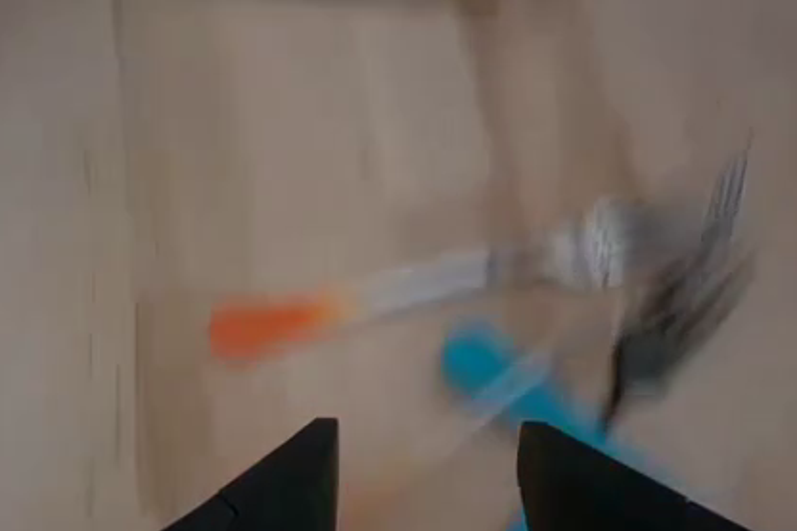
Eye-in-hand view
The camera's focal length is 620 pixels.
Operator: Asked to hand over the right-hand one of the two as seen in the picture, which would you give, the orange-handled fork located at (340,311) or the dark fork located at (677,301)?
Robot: the dark fork
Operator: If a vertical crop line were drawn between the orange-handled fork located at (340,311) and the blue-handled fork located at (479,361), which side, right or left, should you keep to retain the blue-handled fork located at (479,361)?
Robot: right
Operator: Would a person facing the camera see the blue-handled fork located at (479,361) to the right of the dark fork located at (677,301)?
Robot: yes
